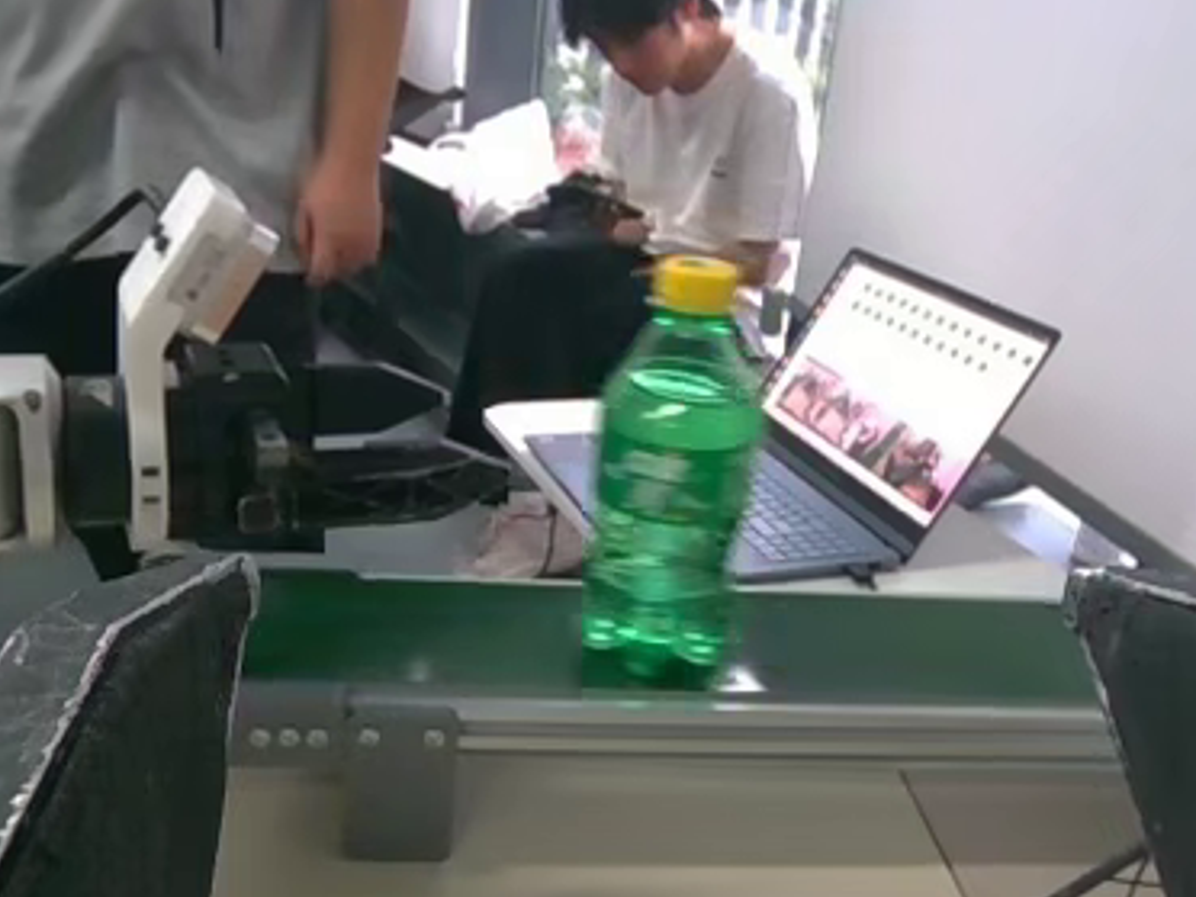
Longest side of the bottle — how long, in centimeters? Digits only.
16.7
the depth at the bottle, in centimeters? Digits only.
46.7
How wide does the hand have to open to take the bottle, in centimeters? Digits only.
5.9
